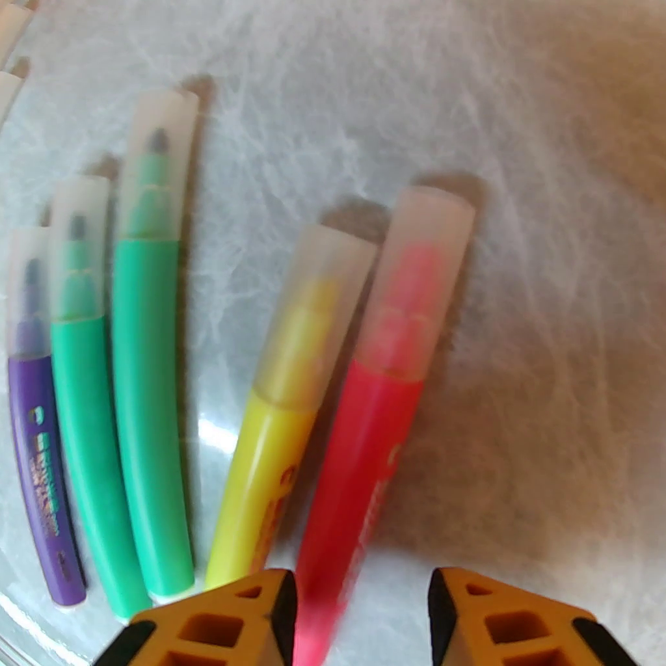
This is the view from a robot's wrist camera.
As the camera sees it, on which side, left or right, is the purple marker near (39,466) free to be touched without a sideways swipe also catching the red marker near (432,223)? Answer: Left.
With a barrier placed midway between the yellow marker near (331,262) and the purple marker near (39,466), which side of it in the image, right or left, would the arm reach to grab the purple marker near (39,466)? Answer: Left.
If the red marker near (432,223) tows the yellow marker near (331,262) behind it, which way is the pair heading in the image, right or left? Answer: Right.
